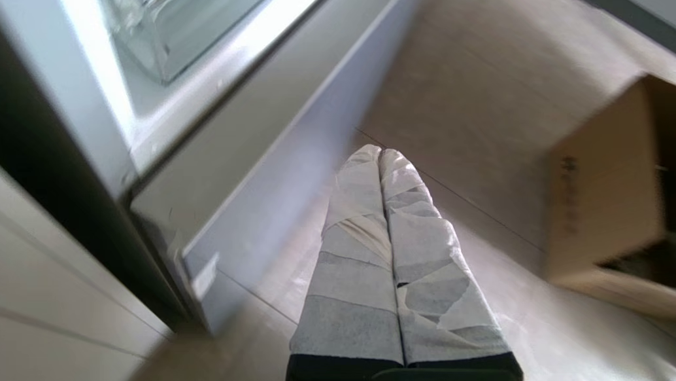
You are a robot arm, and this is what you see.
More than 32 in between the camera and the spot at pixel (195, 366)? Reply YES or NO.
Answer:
YES
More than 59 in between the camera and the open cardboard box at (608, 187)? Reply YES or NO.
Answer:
NO
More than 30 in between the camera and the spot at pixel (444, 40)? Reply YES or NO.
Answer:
YES
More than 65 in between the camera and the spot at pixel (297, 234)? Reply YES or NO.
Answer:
NO
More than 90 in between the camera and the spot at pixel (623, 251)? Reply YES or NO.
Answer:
NO
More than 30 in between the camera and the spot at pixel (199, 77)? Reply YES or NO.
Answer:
NO
